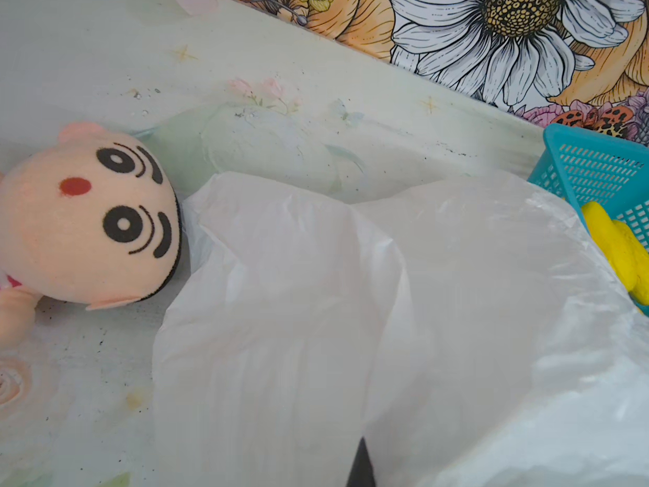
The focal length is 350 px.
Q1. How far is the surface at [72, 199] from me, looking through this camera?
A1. Around 25 cm.

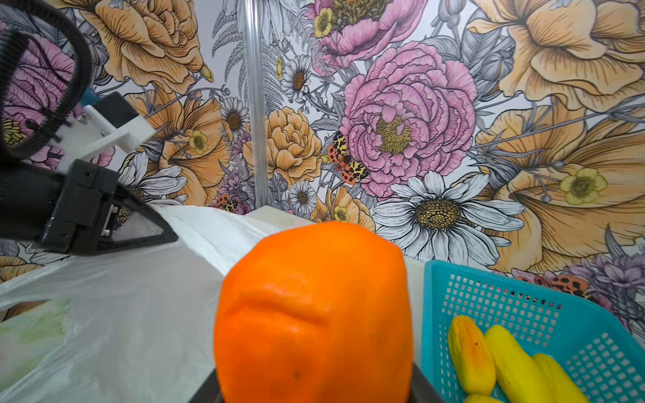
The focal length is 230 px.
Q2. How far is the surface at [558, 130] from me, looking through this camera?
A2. Around 42 cm.

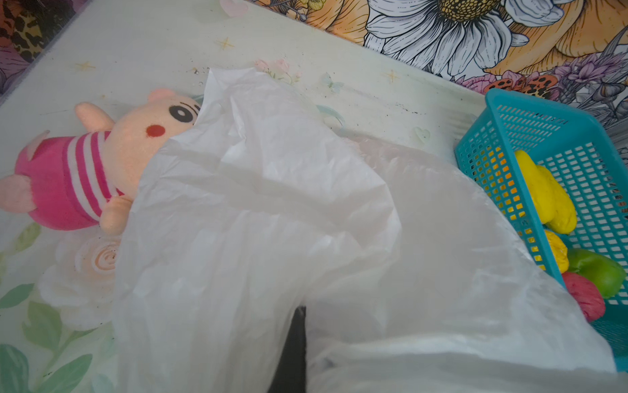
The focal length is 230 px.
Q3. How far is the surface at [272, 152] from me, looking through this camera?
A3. Around 13 cm.

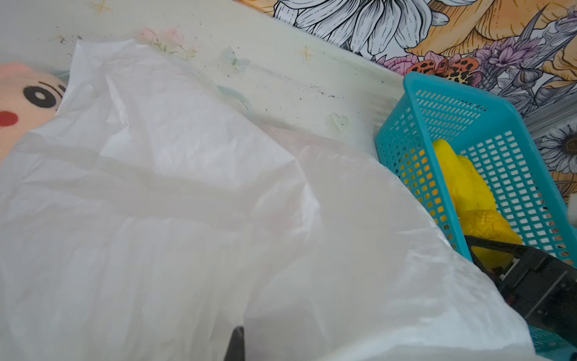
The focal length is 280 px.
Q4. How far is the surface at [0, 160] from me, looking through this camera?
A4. Around 17 cm.

